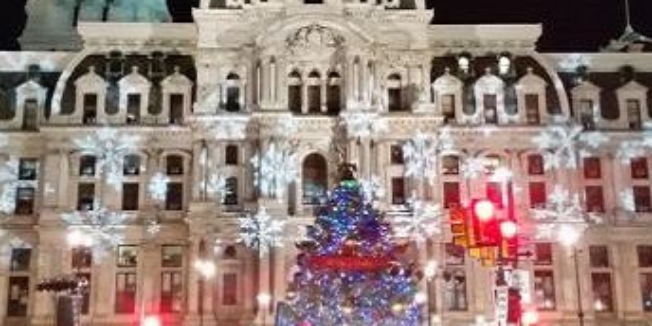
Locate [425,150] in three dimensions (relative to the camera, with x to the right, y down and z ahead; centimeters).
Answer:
(555, -69, 5380)

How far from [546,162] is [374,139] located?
10.7 metres

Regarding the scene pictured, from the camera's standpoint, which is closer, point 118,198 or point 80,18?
point 118,198

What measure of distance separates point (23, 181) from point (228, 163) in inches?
498

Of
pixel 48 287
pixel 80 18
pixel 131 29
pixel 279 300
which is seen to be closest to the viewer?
pixel 48 287

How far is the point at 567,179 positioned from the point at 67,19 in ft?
141

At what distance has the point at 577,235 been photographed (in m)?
53.7

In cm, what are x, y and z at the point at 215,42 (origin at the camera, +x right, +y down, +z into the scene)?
(-646, -701, 5586)

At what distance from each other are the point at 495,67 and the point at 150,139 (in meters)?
21.1

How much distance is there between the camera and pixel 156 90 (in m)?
57.3

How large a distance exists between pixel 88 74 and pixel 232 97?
29.2ft

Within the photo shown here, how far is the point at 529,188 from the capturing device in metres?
56.1

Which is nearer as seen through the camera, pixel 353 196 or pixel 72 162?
pixel 353 196

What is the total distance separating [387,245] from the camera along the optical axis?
40643 millimetres

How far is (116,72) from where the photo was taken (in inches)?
2289

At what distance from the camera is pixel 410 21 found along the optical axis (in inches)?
2215

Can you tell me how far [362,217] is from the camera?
39.9 metres

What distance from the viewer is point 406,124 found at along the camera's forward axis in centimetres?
5392

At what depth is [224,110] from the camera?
180ft

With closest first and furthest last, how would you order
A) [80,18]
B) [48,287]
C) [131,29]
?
[48,287] → [131,29] → [80,18]

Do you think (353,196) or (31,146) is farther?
(31,146)

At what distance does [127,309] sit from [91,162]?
8880mm

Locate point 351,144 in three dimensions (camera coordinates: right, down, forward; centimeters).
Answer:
(141, -100, 5304)
